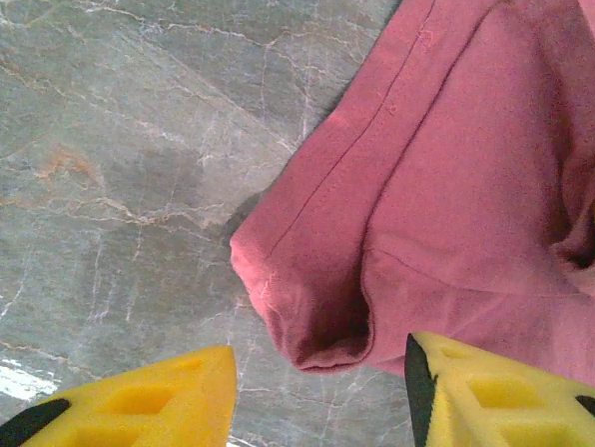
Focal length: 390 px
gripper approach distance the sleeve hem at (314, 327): 2.2 inches.
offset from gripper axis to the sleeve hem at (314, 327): 0.1 inches to the left and 1.7 inches down.
